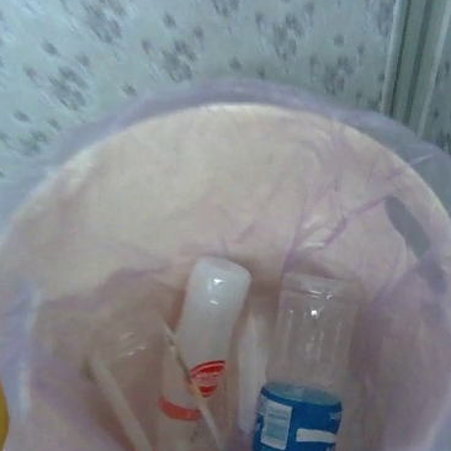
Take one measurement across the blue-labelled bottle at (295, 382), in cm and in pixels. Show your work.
True size ~ 5.8 cm
Opposite edges: (267, 378), (337, 390)
Size in pixels = sqrt((337 - 267)**2 + (390 - 378)**2) = 71 px
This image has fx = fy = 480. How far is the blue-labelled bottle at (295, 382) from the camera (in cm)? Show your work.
Distance = focal length * true size / size in pixels = 480 * 5.8 / 71 = 39.2 cm
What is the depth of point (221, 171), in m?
0.372
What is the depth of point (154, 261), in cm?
40.5
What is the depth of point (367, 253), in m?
0.356
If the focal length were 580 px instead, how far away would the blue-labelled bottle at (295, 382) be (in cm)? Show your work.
Distance = focal length * true size / size in pixels = 580 * 5.8 / 71 = 47.4 cm
